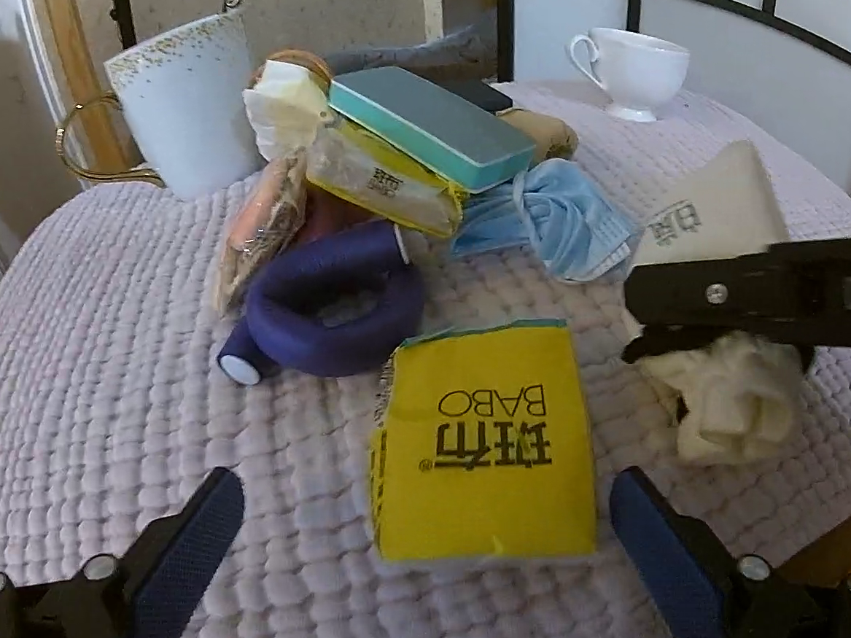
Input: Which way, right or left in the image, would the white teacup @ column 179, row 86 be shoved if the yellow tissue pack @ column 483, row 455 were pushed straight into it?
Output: Left
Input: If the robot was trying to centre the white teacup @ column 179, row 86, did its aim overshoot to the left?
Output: No
